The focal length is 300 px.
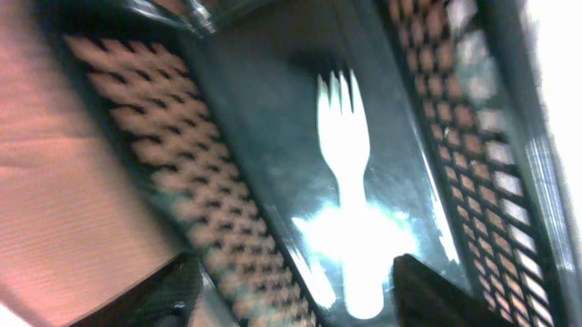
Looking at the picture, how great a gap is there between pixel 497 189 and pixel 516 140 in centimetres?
2.9

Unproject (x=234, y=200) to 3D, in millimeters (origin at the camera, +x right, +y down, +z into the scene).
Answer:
(-31, 19, 155)

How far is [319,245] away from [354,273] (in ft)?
0.102

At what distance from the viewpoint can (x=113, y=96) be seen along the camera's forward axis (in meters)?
0.098

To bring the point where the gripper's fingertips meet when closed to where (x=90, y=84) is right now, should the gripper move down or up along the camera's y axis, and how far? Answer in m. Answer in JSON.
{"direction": "up", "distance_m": 0.059}

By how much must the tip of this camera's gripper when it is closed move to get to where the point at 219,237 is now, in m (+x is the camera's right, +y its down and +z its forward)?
(-0.032, -0.001, 0.035)

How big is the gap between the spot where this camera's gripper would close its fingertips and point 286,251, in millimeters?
102

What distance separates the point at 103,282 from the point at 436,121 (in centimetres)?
25.6

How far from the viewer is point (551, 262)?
107 millimetres

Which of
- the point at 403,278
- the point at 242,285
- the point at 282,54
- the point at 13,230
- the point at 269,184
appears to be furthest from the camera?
the point at 13,230

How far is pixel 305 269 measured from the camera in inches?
7.85

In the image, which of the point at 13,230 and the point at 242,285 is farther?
the point at 13,230

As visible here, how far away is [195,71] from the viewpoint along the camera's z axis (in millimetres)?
160

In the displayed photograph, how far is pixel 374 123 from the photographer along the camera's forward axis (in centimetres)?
17.1

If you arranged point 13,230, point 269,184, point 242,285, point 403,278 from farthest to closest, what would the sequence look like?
1. point 13,230
2. point 269,184
3. point 242,285
4. point 403,278

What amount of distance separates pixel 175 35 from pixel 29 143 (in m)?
0.137

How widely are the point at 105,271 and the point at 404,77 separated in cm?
24.8

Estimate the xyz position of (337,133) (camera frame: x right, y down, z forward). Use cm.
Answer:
(2.6, -1.8, 17.4)

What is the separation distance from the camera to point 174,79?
0.136 m

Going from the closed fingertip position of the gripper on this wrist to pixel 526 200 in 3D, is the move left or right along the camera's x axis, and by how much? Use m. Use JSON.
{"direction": "right", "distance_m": 0.085}

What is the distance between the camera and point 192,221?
11.7 cm

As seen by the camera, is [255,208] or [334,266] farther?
[334,266]

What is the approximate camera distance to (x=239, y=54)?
0.544 feet

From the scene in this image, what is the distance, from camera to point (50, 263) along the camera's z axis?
0.223m

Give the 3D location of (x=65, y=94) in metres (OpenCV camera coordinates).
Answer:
(-0.143, -0.044, 0.184)

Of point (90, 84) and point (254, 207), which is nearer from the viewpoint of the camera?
point (90, 84)

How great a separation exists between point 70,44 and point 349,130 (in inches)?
5.21
